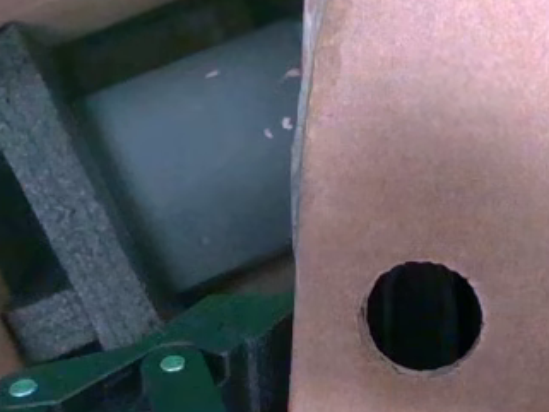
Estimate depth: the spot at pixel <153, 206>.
0.602 m
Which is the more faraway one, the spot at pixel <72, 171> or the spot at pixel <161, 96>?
the spot at pixel <161, 96>
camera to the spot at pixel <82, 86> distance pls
0.595 m
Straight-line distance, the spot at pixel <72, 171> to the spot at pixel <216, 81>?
0.153 m
